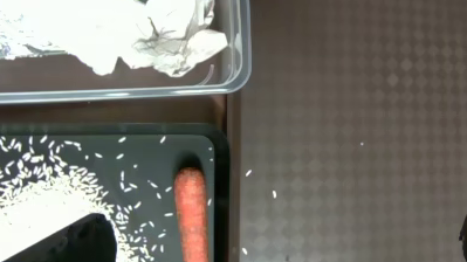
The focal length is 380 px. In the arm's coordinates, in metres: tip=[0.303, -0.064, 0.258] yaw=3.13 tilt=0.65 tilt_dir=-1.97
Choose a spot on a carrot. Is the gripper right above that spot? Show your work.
Carrot: pixel (191, 180)
Spot straight below the gripper: (202, 172)
Error right in the picture ≈ -0.011 m
Error up in the picture ≈ -0.006 m
Picture right, in the arm's axes = (cos(yaw), sin(yaw)) = (cos(3.13), sin(3.13)) = (-1.000, 0.012)
Picture up, in the arm's axes = (-sin(yaw), cos(yaw)) = (-0.012, -1.000)
Move = error right × picture right + error up × picture up = -0.011 × (-1.000, 0.012) + (-0.006) × (-0.012, -1.000) = (0.011, 0.006) m
Target = tip + move = (0.303, -0.064) + (0.011, 0.006) = (0.314, -0.058) m
Distance to move = √(0.011² + 0.006²) = 0.013 m
Lined up (within 0.02 m)? 0.013 < 0.02, so yes
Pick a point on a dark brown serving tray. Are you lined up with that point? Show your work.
Dark brown serving tray: pixel (362, 115)
Spot straight below the gripper: (202, 172)
Error right in the picture ≈ 0.161 m
Error up in the picture ≈ 0.058 m
Picture right, in the arm's axes = (cos(yaw), sin(yaw)) = (cos(3.13), sin(3.13)) = (-1.000, 0.012)
Picture up, in the arm's axes = (-sin(yaw), cos(yaw)) = (-0.012, -1.000)
Move = error right × picture right + error up × picture up = 0.161 × (-1.000, 0.012) + 0.058 × (-0.012, -1.000) = (-0.162, -0.056) m
Target = tip + move = (0.303, -0.064) + (-0.162, -0.056) = (0.141, -0.120) m
Distance to move = √((-0.162)² + (-0.056)²) = 0.171 m
Lined up (within 0.02 m)? 0.171 ≥ 0.02, so no
